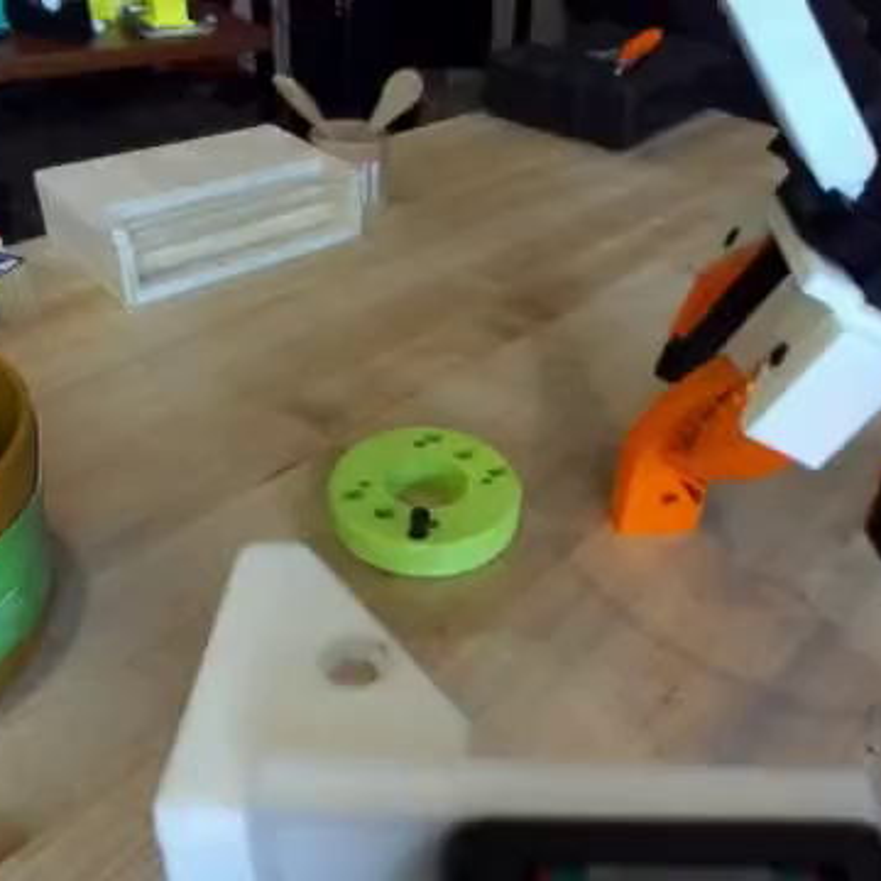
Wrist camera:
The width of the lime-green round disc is 0.086 meters.
